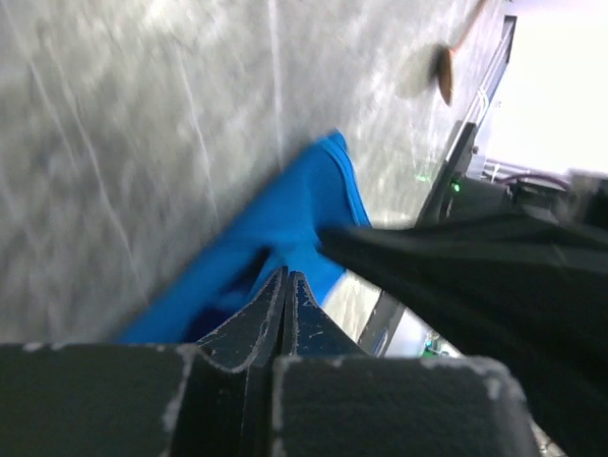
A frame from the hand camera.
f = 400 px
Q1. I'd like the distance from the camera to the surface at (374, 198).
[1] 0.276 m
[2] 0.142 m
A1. 1

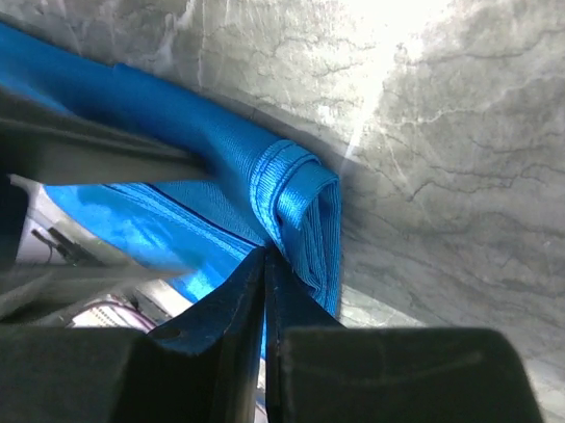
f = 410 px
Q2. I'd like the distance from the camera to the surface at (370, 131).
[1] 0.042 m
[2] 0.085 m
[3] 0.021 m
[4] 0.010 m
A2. 2

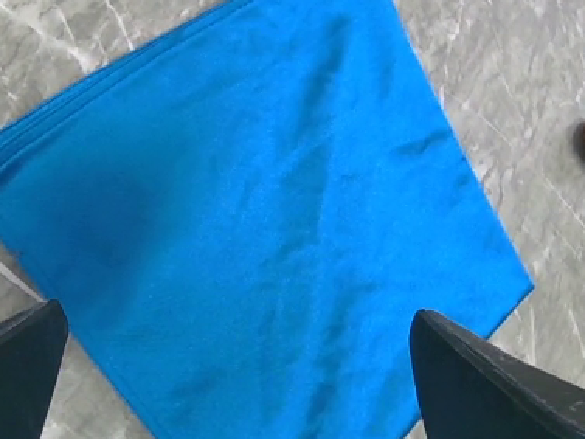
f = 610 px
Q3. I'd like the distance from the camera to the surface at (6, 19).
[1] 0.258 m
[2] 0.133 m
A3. 1

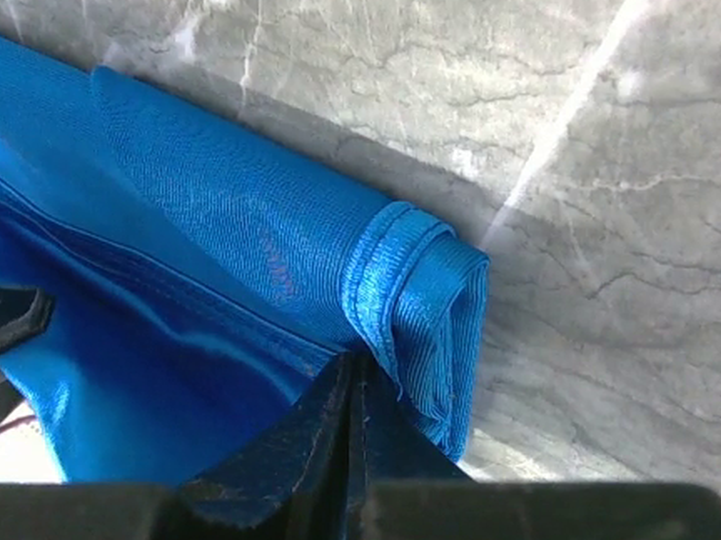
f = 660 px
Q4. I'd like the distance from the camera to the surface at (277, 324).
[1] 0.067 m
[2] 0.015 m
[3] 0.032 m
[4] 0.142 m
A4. 4

